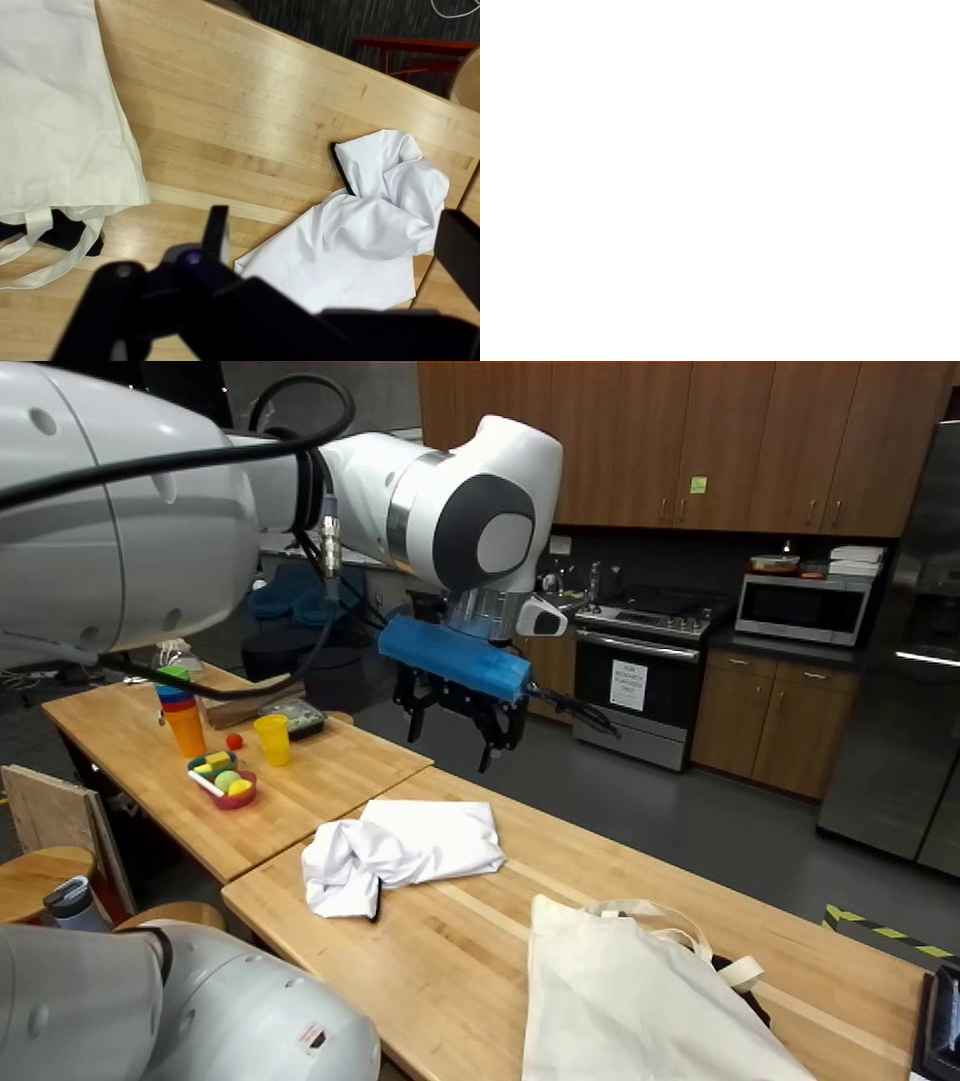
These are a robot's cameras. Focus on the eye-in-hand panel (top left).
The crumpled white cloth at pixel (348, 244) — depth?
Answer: 25.7 inches.
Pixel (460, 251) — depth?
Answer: 5.4 inches.
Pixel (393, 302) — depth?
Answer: 29.0 inches.
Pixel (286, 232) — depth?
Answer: 24.3 inches.
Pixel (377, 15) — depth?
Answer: 65.1 inches.
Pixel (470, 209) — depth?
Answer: 29.8 inches.
